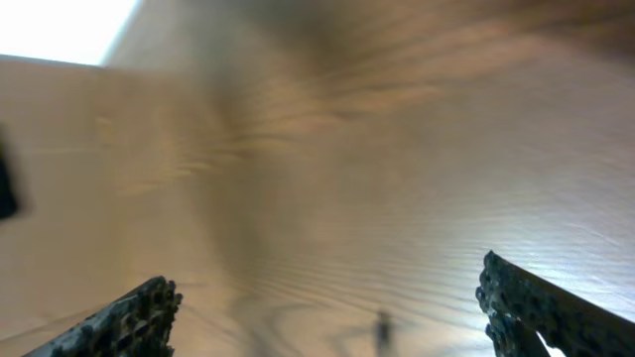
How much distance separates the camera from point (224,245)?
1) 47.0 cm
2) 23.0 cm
1)

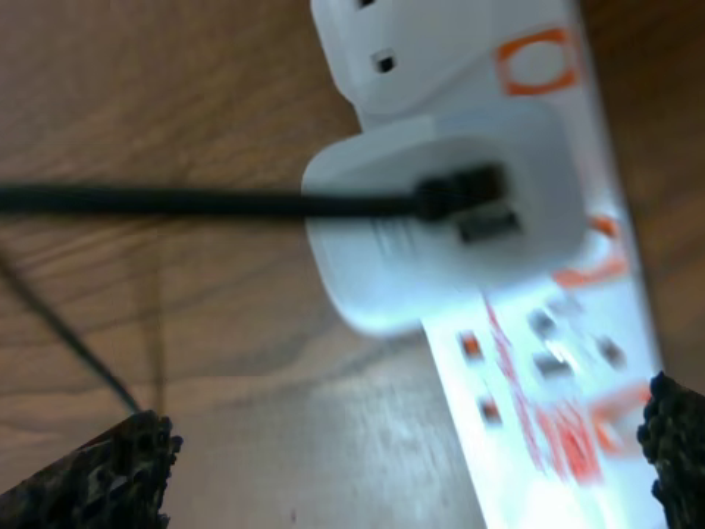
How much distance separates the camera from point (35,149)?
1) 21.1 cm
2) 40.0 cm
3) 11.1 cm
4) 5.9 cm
1)

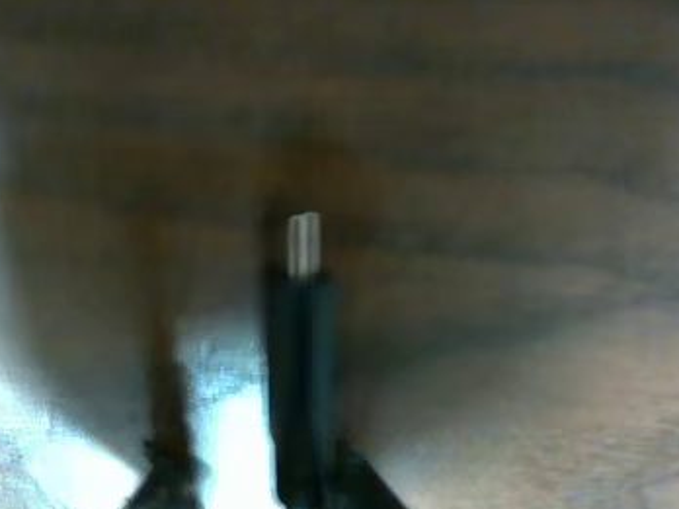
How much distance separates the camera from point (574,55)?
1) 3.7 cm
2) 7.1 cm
2)

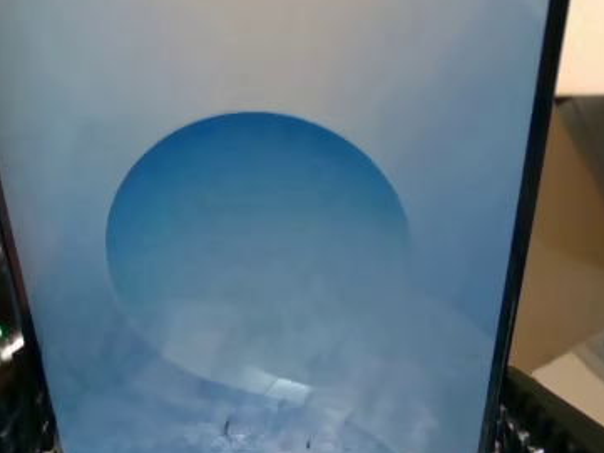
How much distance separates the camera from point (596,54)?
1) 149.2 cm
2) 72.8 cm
2)

